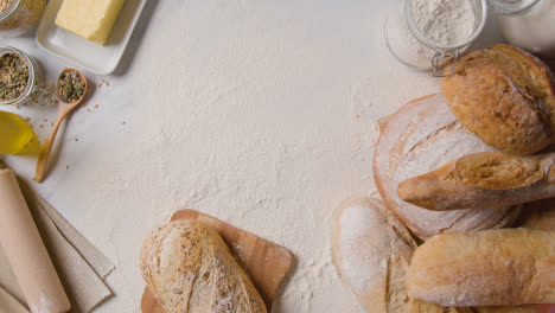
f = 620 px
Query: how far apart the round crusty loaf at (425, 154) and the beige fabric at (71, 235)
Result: 544 millimetres.
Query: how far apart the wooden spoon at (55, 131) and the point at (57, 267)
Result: 209 millimetres.
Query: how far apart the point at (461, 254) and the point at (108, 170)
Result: 535 millimetres.
